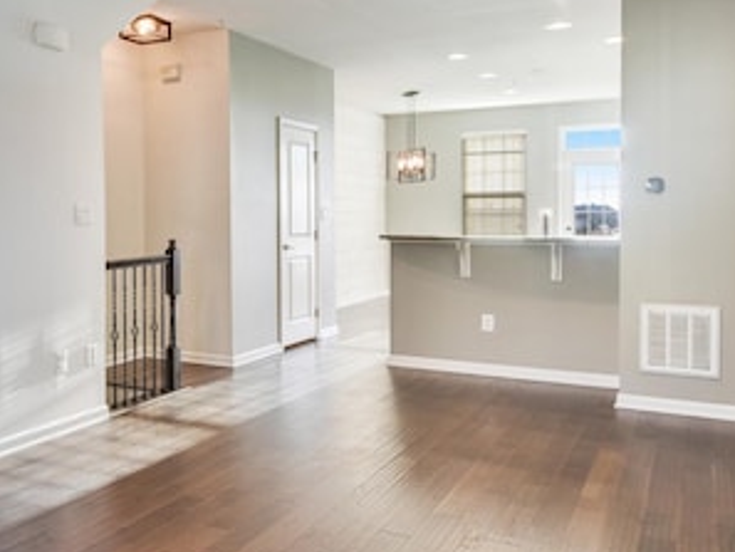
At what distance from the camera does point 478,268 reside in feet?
20.4

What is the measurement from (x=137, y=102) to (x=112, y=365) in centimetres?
221

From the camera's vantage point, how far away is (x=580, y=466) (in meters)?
4.21

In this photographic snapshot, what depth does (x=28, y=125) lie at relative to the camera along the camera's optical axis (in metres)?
3.94

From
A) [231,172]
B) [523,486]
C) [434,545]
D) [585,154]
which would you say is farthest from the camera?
[585,154]

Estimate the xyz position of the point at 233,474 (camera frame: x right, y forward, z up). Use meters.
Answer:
(-0.67, 3.84, -0.95)

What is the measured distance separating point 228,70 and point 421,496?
3818 millimetres

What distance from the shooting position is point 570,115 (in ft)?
39.1

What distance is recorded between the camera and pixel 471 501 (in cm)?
366

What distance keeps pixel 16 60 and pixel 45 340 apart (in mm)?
1538

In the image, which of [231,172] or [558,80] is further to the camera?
[558,80]

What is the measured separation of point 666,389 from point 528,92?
240 inches

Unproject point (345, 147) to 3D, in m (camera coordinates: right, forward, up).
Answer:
(-0.35, 10.87, 1.81)

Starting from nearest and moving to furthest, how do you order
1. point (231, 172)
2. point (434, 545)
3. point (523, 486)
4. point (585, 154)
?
1. point (434, 545)
2. point (523, 486)
3. point (231, 172)
4. point (585, 154)

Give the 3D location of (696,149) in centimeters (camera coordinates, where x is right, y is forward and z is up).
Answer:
(194, 506, 79)

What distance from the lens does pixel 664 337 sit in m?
5.30

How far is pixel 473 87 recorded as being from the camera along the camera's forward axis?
998cm

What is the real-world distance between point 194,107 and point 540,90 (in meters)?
5.60

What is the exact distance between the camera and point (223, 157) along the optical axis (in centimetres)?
616

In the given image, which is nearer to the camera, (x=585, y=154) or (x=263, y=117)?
(x=263, y=117)

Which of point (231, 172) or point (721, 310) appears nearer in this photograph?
point (721, 310)

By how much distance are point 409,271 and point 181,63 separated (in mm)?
2533

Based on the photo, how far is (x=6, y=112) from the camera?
3790mm
